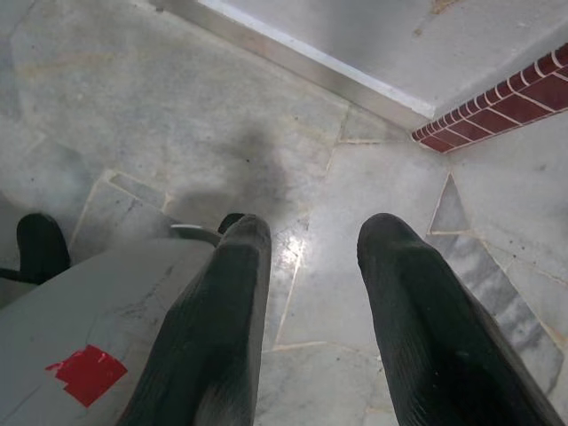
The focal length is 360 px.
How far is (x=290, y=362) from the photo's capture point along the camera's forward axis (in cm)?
64.2

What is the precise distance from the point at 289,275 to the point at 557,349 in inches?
20.49

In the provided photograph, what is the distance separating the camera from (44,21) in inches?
25.02

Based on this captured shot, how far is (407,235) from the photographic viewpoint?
84 millimetres

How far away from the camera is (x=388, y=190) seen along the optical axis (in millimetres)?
650

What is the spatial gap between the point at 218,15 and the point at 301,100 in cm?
19.1

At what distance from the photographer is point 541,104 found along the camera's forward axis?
0.37 meters

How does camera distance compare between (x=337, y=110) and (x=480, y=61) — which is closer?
(x=480, y=61)

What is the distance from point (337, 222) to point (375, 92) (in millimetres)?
227

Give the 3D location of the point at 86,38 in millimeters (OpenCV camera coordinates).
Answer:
(-347, -298, 636)

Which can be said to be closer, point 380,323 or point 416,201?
point 380,323

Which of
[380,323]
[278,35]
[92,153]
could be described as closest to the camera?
[380,323]

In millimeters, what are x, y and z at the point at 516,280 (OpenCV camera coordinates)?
(434, 134, 664)

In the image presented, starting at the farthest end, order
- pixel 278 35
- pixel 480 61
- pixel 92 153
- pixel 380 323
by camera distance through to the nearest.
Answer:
pixel 92 153
pixel 278 35
pixel 480 61
pixel 380 323

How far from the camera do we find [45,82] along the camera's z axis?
63.3 centimetres

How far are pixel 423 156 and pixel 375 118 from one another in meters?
0.11

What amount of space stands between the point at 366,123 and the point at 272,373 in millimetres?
478

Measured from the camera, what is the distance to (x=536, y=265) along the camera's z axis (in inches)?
26.20

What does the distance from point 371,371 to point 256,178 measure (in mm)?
406

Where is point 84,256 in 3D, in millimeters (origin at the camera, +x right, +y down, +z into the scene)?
(-346, 85, 628)

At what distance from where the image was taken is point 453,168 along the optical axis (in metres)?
0.66

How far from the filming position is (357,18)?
43.5 cm

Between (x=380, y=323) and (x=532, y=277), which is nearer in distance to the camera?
(x=380, y=323)
